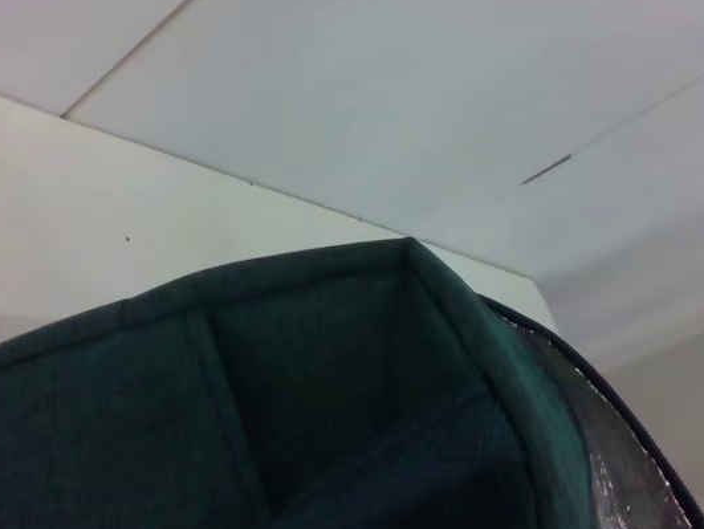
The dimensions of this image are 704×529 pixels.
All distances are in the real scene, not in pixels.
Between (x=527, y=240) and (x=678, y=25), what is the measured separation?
306 mm

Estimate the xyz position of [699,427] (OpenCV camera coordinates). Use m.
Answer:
(0.633, 0.299, 1.517)

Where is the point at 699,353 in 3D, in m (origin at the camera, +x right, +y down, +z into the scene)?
(0.636, 0.164, 1.525)

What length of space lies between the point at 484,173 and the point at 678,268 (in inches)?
20.83

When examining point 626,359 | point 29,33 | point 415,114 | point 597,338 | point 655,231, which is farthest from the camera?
point 626,359

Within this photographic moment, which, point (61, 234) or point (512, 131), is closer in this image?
point (61, 234)

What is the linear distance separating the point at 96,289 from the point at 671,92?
431 millimetres

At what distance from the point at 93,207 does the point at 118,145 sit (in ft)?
0.18

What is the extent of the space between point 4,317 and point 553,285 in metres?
0.73

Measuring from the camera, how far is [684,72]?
0.57m

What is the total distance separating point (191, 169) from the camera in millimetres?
489

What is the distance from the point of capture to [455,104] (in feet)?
1.71

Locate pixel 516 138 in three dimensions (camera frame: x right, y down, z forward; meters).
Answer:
(0.118, -0.090, 0.589)

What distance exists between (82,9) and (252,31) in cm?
8.4

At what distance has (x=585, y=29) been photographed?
489mm

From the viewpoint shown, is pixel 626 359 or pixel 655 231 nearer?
pixel 655 231

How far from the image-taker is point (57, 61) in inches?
14.94

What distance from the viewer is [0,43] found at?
359mm

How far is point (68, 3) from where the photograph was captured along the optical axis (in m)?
0.35

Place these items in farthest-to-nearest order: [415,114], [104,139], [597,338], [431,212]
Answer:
1. [597,338]
2. [431,212]
3. [415,114]
4. [104,139]

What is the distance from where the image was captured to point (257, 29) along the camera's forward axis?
1.322 feet

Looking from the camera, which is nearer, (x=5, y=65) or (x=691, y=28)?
(x=5, y=65)

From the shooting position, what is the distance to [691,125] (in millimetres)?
658
